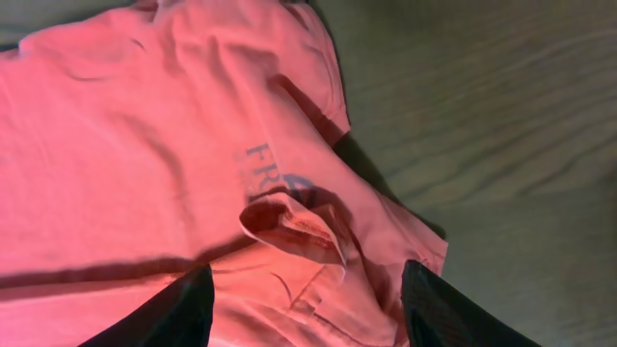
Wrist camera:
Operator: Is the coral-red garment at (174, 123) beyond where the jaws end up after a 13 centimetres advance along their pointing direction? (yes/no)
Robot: Yes
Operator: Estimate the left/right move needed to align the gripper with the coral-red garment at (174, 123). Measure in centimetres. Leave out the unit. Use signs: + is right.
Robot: -11.9
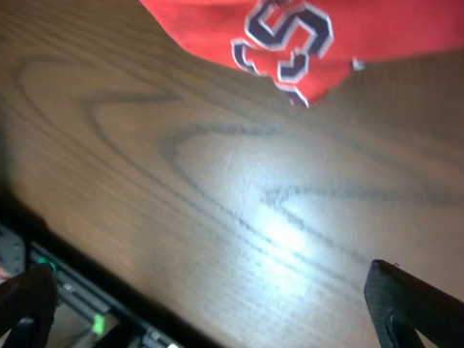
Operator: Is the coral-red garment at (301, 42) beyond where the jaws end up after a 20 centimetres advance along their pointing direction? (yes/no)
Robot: No
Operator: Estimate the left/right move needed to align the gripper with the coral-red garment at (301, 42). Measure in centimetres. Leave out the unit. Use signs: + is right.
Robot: 4.8
